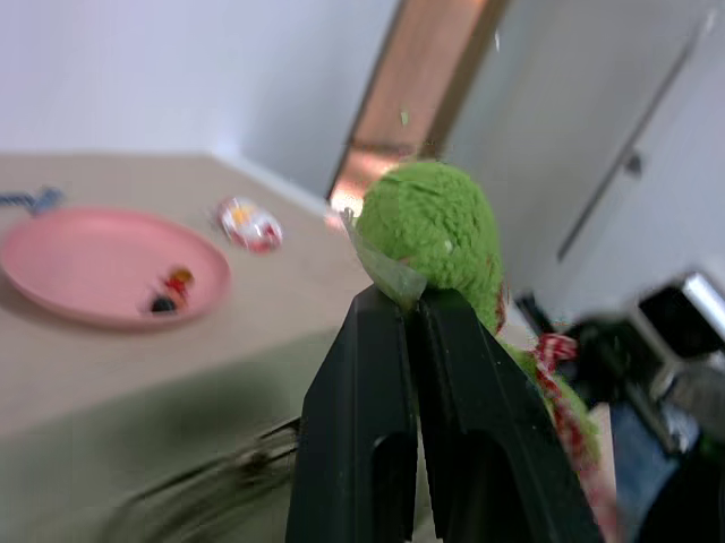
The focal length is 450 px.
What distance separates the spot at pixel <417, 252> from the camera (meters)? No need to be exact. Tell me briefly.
The camera sees the spot at pixel <417, 252> at a depth of 0.09 meters.
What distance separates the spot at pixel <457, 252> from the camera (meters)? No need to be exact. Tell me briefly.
The camera sees the spot at pixel <457, 252> at a depth of 0.09 meters.
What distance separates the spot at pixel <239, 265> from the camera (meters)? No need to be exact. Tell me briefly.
The camera sees the spot at pixel <239, 265> at a depth of 0.53 meters.
